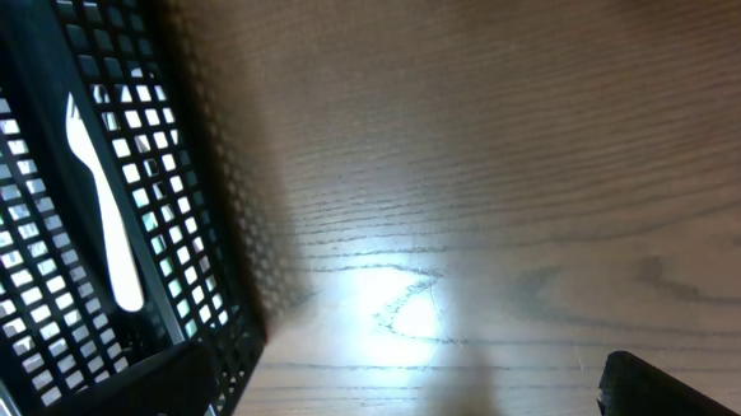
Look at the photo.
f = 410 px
Q: What is the black basket located at x=83, y=50's position relative to the fingertips, in the tool frame (mm)? Tell me briefly.
A: 140 millimetres left, 67 millimetres up and 120 millimetres forward.
Q: How far in front of the end effector tip, along its axis, is the white fork located at x=125, y=284 (mm)? Tell me briefly.
A: It's 173 millimetres.
Q: Which way, and how far, should the hand shift sideways to be centered on the white fork located at x=125, y=284 (mm)? Tell me briefly.
A: Something like 198 millimetres left.
